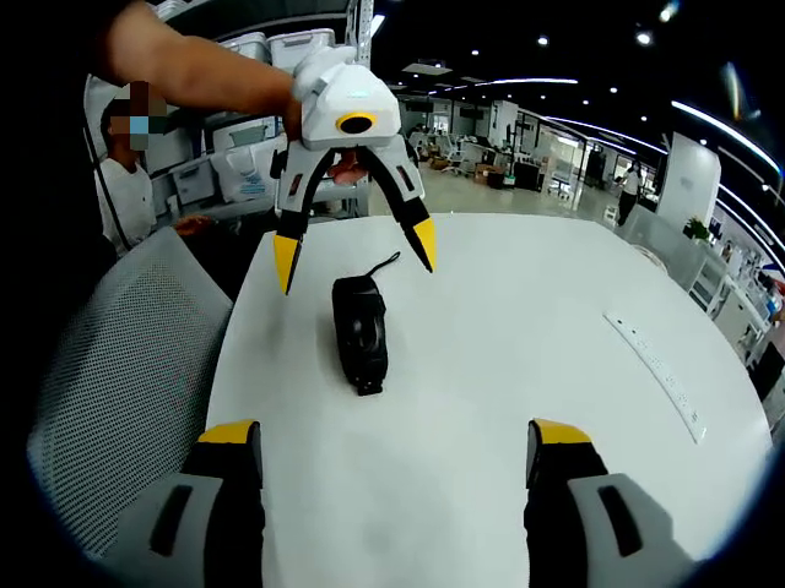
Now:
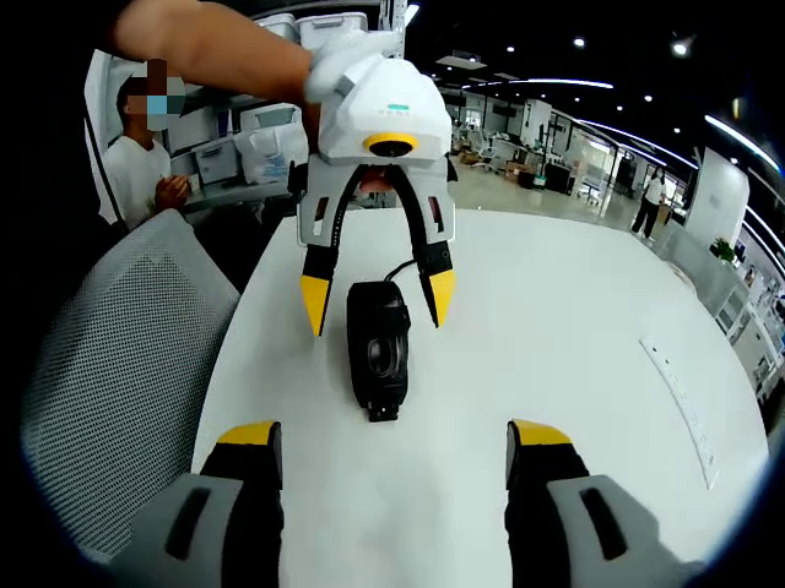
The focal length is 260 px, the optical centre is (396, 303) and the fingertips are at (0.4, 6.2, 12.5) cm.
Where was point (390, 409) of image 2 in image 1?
[375, 383]
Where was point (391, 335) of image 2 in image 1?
[370, 315]
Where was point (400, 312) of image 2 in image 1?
[376, 298]
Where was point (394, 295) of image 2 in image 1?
[371, 285]
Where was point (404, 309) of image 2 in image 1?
[379, 296]
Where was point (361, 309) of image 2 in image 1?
[343, 298]
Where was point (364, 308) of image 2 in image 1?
[346, 296]
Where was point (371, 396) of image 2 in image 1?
[358, 373]
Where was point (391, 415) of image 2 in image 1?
[377, 388]
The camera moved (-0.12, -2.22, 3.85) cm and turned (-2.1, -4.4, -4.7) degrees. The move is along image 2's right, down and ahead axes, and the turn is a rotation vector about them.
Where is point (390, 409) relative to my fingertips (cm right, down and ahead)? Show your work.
In image 1: (375, 383)
Lens distortion: too large to triangulate
Depth ~ 19.5 cm
Right of the camera ~ -0.5 cm
Down from the camera ~ 8.5 cm
From the fingertips = (right, down, depth) - fingertips = (-0.5, 8.5, 19.5) - (0.4, 6.2, 12.5) = (-0.9, 2.3, 7.0) cm
Between the fingers? no
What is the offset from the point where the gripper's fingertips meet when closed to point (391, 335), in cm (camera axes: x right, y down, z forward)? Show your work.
In image 1: (370, 315)
Lens distortion: small
With the camera's turn undone = (370, 315) rotated by (2.1, 4.4, 4.7) degrees = (390, 304)
Parallax in y = 304 - 335 = -31 px
Pixels from centre = 304 - 303 = 1 px
Depth = (focal length * move down - pixels from centre * move ahead) / parallax = (260 * (-2.22) - 1 * 3.85) / (-31) = (-577.2 - 3.85) / (-31) = -581.05 / (-31) = 18.7 cm
Right of the camera = (x - centre x) * depth / focal length = (391 - 396) * 18.7 / 260 = -0.4 cm
Down from the camera = (y - centre y) * depth / focal length = (335 - 303) * 18.7 / 260 = 2.3 cm
From the fingertips = (right, down, depth) - fingertips = (-0.4, 2.3, 18.7) - (0.4, 6.2, 12.5) = (-0.8, -3.9, 6.2) cm
Between the fingers? no
